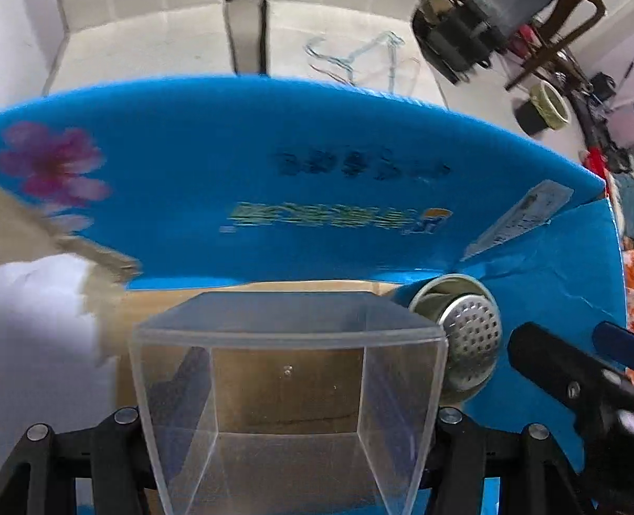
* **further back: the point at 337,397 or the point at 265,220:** the point at 337,397
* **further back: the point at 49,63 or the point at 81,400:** the point at 49,63
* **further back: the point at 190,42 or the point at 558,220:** the point at 190,42
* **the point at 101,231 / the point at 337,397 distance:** 14.0 centimetres
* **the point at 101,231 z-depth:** 11.6 centimetres
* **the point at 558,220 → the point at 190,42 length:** 69.2 centimetres
